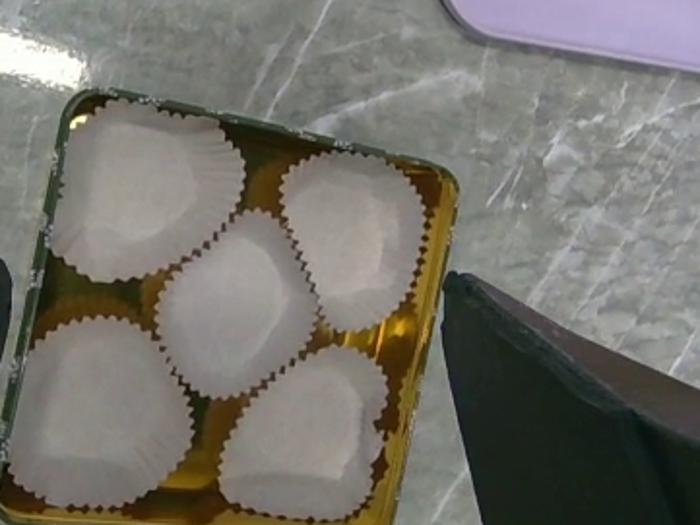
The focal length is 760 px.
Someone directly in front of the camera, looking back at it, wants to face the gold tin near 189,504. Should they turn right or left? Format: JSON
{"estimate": "right"}

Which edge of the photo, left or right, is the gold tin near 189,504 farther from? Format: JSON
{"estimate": "right"}

